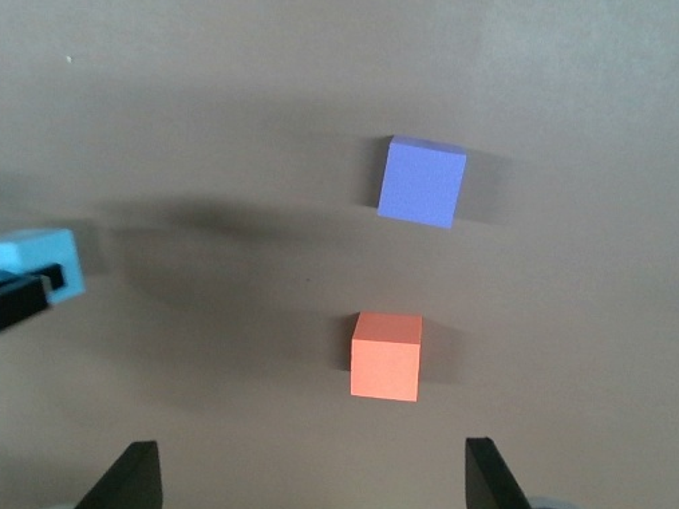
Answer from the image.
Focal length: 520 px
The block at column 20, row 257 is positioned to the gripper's left.
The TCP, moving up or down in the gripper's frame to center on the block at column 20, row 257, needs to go 30 millimeters up.
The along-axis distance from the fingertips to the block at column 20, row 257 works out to 274 millimeters.
